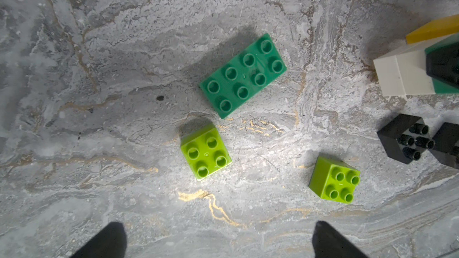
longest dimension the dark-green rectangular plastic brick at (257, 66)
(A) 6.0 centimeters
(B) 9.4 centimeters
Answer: (A)
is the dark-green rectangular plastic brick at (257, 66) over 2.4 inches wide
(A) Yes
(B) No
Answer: (B)
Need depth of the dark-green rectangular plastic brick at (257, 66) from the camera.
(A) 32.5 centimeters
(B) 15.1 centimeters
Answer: (B)
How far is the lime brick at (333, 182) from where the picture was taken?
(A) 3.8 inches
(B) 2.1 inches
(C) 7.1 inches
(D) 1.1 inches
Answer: (C)
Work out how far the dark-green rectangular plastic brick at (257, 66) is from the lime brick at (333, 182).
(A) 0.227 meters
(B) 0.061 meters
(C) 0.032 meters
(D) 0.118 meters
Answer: (D)
